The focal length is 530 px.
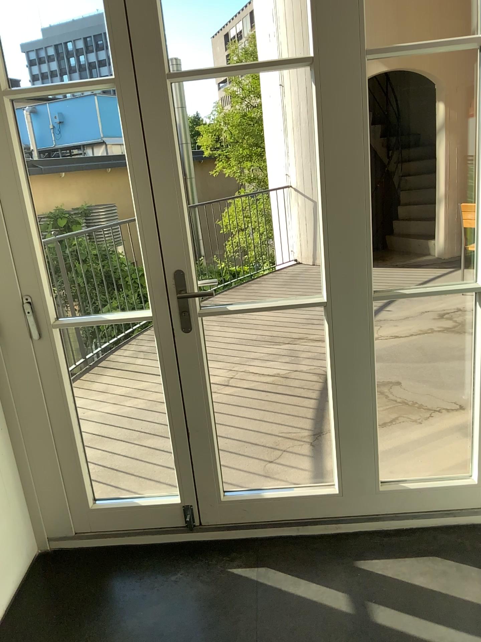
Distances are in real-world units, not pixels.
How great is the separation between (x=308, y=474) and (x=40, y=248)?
5.39 feet

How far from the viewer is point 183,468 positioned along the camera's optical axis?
210 centimetres

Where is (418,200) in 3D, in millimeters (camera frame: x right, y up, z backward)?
(1397, 935, -4219)

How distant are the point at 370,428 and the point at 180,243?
3.26 feet

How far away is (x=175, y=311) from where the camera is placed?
6.26 ft

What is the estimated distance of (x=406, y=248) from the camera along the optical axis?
4305 millimetres

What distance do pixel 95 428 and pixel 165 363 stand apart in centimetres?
102

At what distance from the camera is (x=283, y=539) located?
2.13 m

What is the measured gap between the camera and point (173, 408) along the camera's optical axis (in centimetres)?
202

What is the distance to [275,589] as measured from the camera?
188 centimetres

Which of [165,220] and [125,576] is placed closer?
[165,220]

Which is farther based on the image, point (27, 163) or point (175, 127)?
point (27, 163)

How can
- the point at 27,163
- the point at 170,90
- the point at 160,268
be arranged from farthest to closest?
1. the point at 27,163
2. the point at 160,268
3. the point at 170,90

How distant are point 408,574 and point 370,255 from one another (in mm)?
1134

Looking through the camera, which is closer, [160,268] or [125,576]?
[160,268]

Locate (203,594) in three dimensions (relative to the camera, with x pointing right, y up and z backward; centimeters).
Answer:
(-14, -97, -189)

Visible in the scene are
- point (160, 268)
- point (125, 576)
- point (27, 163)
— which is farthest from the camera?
point (27, 163)

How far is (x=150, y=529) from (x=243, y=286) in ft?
3.48

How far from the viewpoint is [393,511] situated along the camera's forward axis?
83.1 inches

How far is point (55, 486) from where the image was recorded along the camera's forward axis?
2.13m

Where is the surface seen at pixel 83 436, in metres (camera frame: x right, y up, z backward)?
(-0.64, -0.48, -2.17)

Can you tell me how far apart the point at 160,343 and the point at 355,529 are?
107cm

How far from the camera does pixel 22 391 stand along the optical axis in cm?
201
